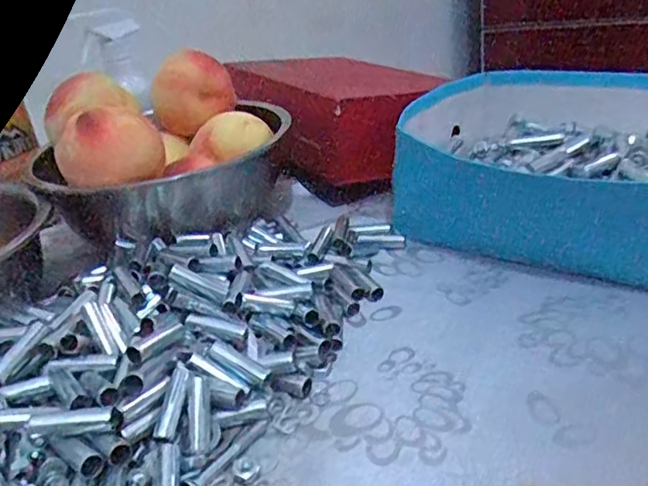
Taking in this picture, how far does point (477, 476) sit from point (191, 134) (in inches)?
16.25

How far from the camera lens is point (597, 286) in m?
0.405

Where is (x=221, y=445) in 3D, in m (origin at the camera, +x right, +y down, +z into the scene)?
(-0.054, 0.107, 0.312)

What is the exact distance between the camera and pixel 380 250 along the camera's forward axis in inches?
18.80

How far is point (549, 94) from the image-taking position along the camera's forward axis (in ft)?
1.888

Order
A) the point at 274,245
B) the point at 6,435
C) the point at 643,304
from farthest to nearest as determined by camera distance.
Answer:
the point at 274,245 → the point at 643,304 → the point at 6,435

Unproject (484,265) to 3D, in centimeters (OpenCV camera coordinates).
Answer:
(12.0, 1.7, 44.5)

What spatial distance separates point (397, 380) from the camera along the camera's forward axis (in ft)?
1.144

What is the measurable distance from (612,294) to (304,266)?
21.9cm

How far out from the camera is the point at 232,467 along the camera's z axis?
301mm

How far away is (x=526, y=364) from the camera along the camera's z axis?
0.346 m

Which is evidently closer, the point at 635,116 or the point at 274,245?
the point at 274,245

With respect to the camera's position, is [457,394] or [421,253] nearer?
[457,394]

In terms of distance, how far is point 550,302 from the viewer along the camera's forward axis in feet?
1.309

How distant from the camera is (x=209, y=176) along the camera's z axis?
18.85 inches

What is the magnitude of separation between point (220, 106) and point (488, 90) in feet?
0.861

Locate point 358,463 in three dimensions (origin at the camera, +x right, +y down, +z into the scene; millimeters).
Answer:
(18, 112, 300)

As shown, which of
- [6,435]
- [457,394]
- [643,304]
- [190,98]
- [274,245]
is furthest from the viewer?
[190,98]

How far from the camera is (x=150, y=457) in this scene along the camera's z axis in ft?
0.983

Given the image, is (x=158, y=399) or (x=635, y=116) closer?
(x=158, y=399)

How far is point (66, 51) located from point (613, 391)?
1.999 ft

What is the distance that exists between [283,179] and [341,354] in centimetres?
28.5

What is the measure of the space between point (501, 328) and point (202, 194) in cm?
25.4
